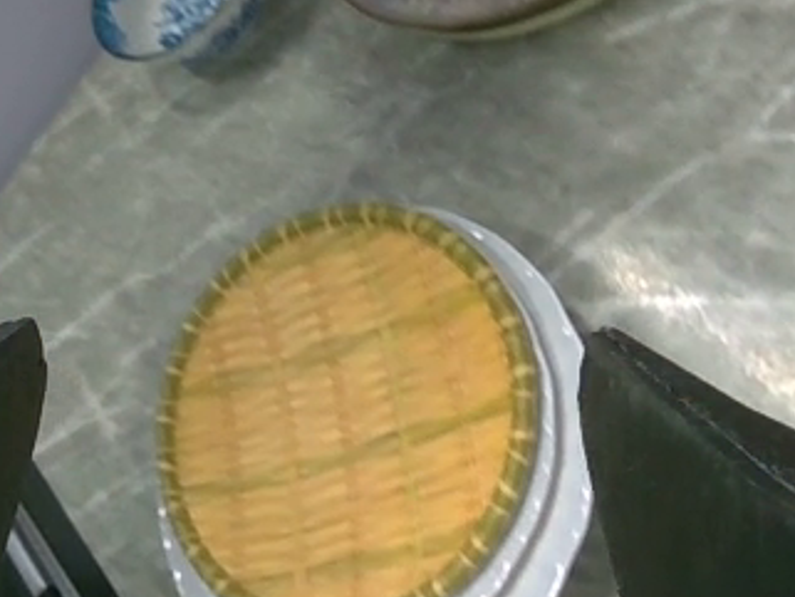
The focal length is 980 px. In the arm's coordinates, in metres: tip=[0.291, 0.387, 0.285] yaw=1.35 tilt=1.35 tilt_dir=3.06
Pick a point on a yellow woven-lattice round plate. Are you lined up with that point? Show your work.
Yellow woven-lattice round plate: pixel (350, 412)
Where the gripper would land if lowered vertically: (722, 543)
Offset right in the image ≈ -0.134 m
Offset up in the image ≈ 0.058 m
Image right, in the arm's axes = (cos(yaw), sin(yaw)) = (cos(1.35), sin(1.35)) = (0.219, 0.976)
Image up, in the arm's axes = (-sin(yaw), cos(yaw)) = (-0.976, 0.219)
Move = offset right * image right + offset up * image up = -0.134 * (0.219, 0.976) + 0.058 * (-0.976, 0.219) = (-0.086, -0.118) m
Target = tip + move = (0.291, 0.387) + (-0.086, -0.118) = (0.205, 0.269) m
Length of the move = sqrt((-0.086)^2 + (-0.118)^2) = 0.146 m
Lined up (within 0.02 m)? 0.146 >= 0.02, so no
